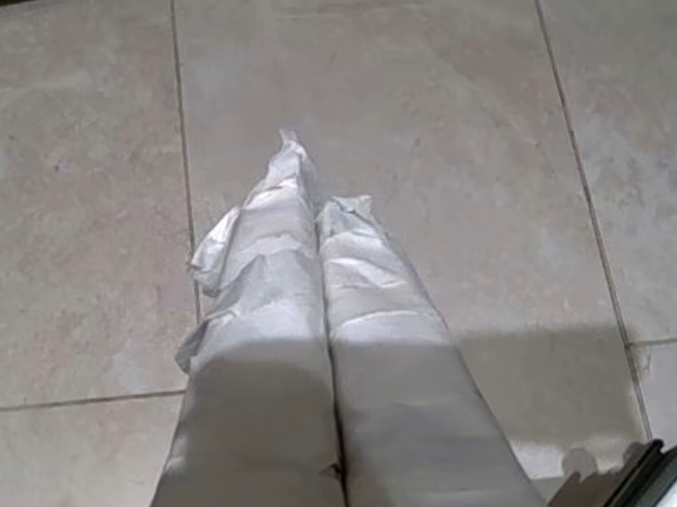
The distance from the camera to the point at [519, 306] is 76.6 centimetres.
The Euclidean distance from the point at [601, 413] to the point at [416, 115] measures 29.4 centimetres.
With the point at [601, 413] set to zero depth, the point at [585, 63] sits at 11.7 centimetres.
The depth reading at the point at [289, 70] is 83.0 centimetres.
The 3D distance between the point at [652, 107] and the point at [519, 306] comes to 23.1 centimetres.
